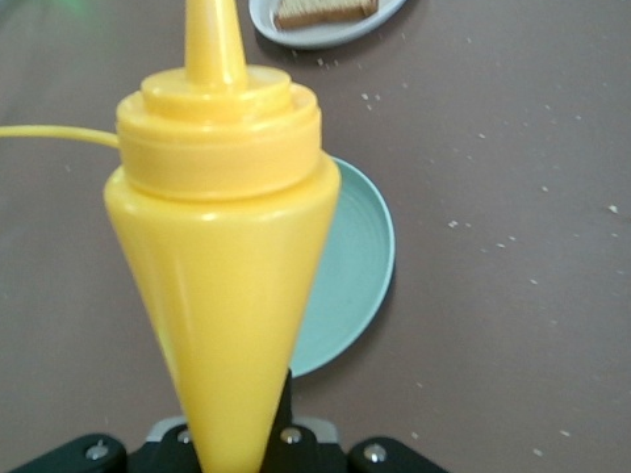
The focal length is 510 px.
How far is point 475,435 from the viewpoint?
33.1cm

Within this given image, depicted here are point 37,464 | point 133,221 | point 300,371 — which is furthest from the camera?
point 300,371

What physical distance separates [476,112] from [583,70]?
0.287 ft

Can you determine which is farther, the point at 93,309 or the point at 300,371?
the point at 93,309

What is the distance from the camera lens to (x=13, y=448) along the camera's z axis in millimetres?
450

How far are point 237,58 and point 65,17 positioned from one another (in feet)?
2.783

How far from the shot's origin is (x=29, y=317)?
1.684 ft

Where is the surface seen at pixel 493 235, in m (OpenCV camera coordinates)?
(0.131, -0.001, 0.383)

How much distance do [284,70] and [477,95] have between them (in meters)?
0.208

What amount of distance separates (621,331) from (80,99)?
0.646 m

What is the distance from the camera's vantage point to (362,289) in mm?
391

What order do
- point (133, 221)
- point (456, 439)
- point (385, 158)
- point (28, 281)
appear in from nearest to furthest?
point (133, 221), point (456, 439), point (385, 158), point (28, 281)

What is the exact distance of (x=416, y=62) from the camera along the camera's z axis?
48.1 cm

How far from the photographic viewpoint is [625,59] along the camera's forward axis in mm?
407

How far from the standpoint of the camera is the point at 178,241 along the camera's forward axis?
0.080 metres

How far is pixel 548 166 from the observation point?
392 millimetres

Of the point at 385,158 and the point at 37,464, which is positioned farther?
the point at 385,158

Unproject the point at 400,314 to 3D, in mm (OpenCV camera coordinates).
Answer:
(62, 57, 382)

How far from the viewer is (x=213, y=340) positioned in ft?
0.298

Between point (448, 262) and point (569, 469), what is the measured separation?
149mm

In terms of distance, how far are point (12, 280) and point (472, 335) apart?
18.97 inches

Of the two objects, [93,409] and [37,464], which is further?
[93,409]

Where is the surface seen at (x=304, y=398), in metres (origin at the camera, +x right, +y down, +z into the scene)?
(-0.009, 0.119, 0.379)
